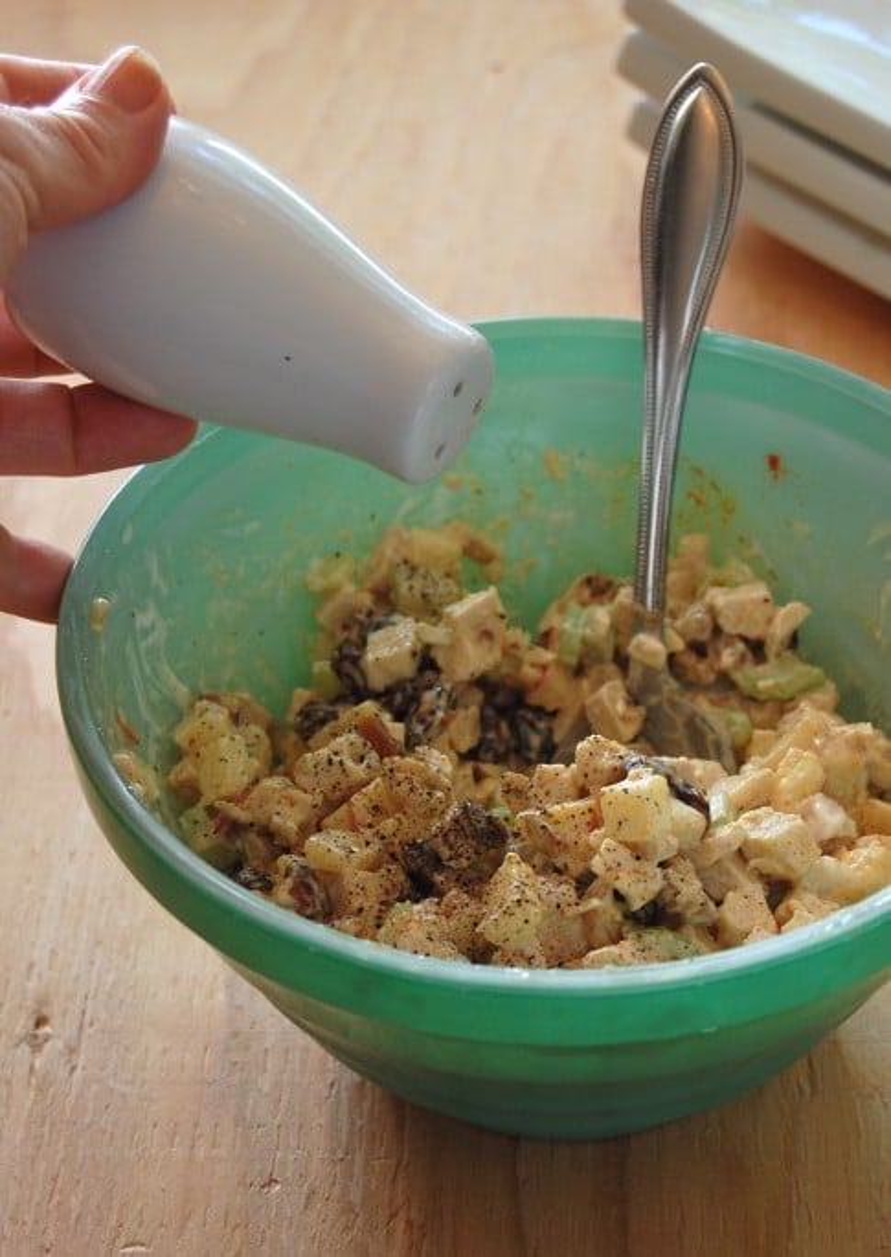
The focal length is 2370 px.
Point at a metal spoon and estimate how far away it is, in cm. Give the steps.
Position in the image: (671, 346)
Edges: (660, 748), (699, 65)
Size in the image = sqrt((699 - 660)**2 + (748 - 65)**2) = 684 px
True size ~ 15.5 cm
Distance = focal length * true size / size in the image = 2370 * 15.5 / 684 = 53.7 cm
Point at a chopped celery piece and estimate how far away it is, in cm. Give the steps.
Position in the image: (778, 679)
Edges: (735, 682), (825, 675)
Size in the image = sqrt((825 - 735)**2 + (682 - 675)**2) = 90 px
True size ~ 2.1 cm
Distance = focal length * true size / size in the image = 2370 * 2.1 / 90 = 55.3 cm
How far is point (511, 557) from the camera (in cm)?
58.6
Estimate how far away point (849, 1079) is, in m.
0.499
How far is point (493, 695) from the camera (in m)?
0.559
